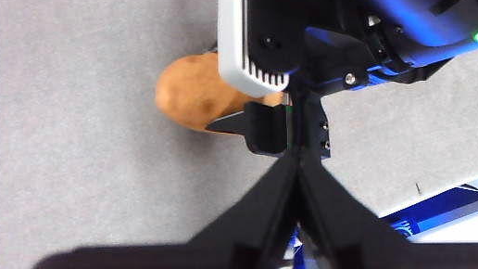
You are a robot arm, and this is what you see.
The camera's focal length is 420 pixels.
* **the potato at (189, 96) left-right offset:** 3.0 in to the left.
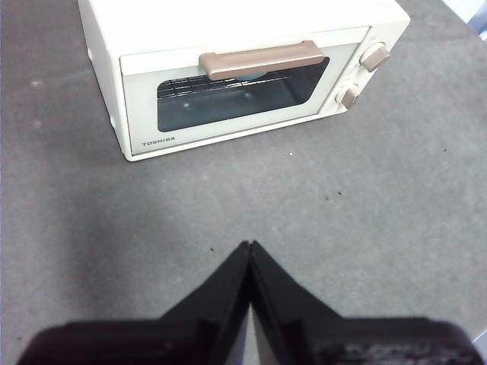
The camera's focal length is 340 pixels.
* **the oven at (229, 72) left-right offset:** 0.8 in to the left.
